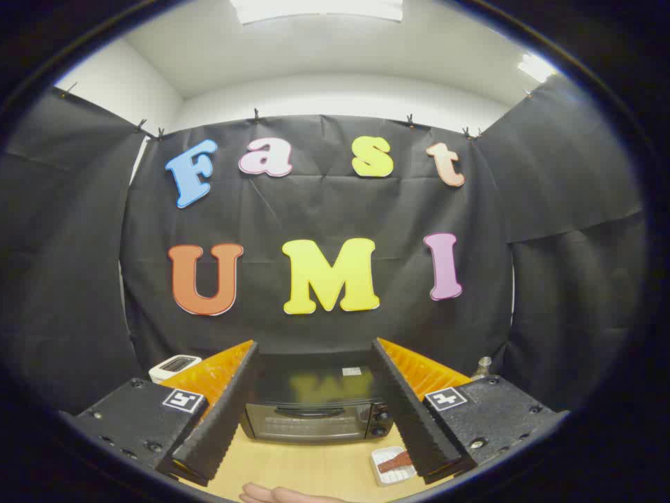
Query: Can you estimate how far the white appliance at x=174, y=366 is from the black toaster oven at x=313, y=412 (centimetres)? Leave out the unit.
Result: 48
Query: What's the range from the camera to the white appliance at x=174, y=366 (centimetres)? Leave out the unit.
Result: 47
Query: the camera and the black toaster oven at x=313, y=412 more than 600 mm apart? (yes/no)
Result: No.
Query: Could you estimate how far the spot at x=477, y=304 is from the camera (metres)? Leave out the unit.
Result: 0.80
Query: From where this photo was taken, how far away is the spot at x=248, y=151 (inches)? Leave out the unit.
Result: 33
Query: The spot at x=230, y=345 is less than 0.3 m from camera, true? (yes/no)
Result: No.
